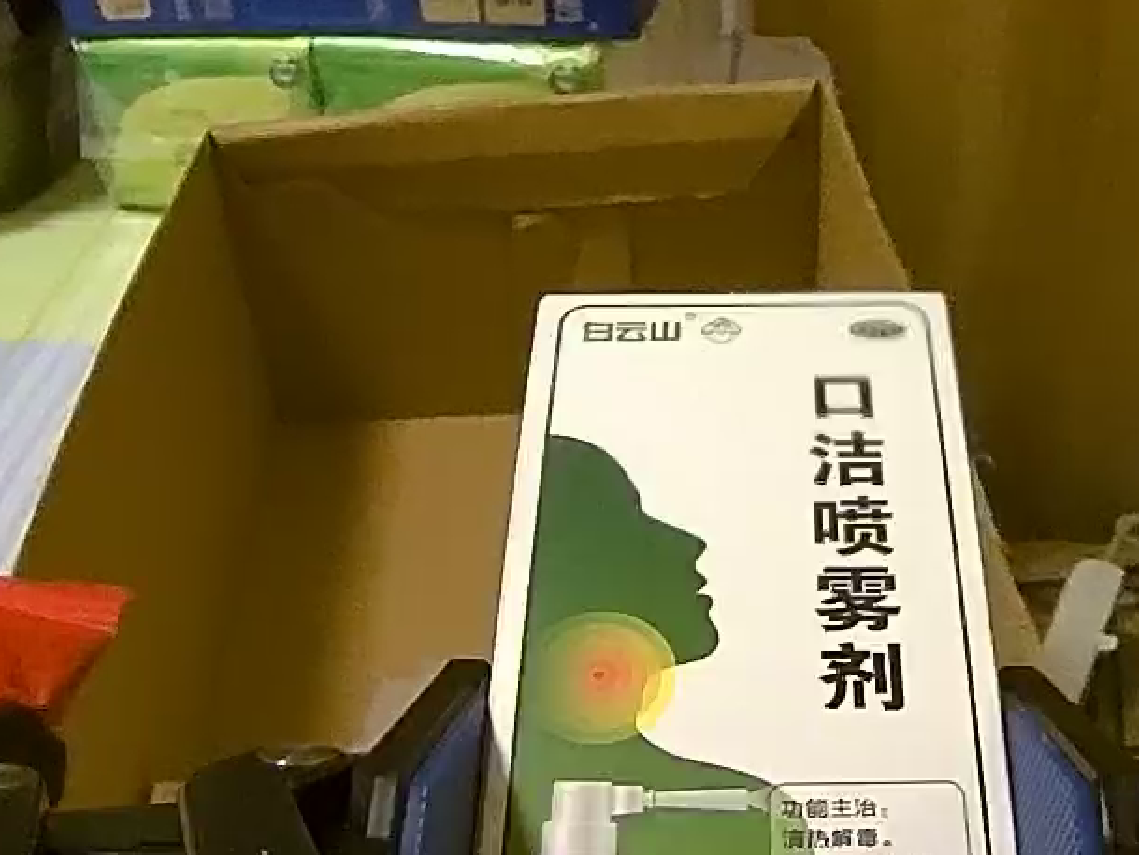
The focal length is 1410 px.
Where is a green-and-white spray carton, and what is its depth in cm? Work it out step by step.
Location: (758, 676)
Endpoints: (492, 689), (997, 694)
Size in the image = √((997 - 492)² + (694 - 689)²) = 505 px
Actual size ≈ 5.0 cm
Depth = focal length × actual size / size in the image = 1410 × 5.0 / 505 = 14.0 cm
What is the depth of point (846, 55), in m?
0.806
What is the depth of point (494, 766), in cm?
12.9
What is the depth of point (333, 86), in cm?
59.3
